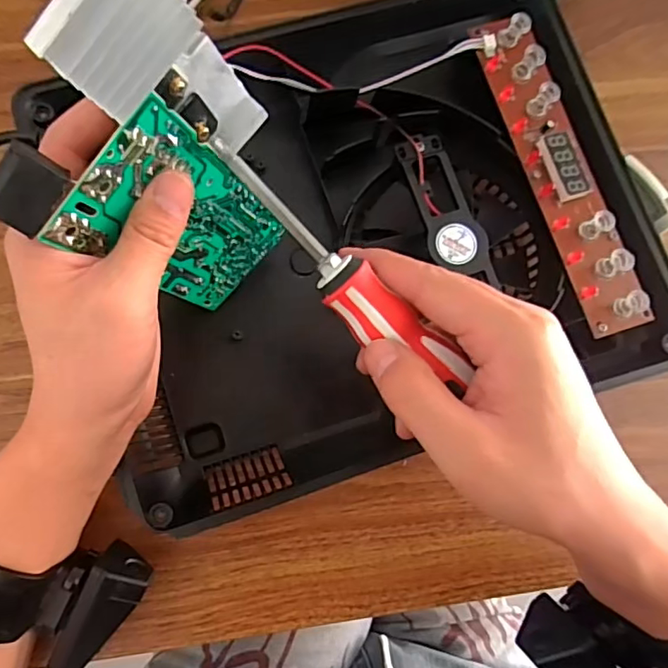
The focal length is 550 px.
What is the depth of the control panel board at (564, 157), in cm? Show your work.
Opposite edges: (498, 21), (628, 330)
Actual span ≈ 20.4 cm
Span in the image = √((628 − 498)² + (330 − 21)²) = 335 px
Distance from the camera = focal length × actual span ÷ span in the image = 550 × 20.4 ÷ 335 = 33.5 cm
